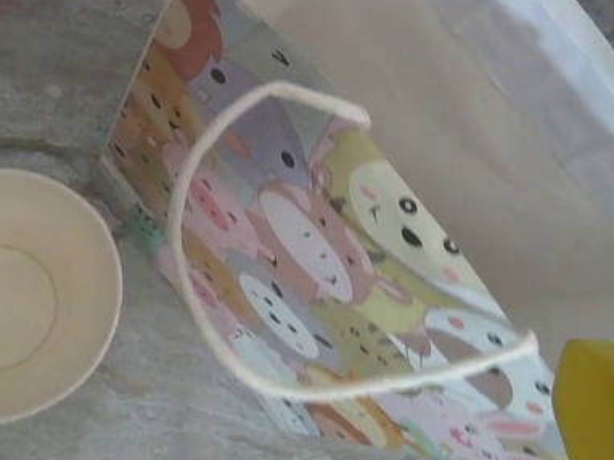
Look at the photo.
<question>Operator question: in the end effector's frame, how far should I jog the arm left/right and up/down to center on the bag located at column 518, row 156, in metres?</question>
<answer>Move the gripper 0.119 m to the right and 0.061 m down.</answer>
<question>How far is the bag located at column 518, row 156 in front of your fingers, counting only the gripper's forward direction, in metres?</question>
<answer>0.190 m.</answer>
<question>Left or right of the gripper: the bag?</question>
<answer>My answer: right.</answer>
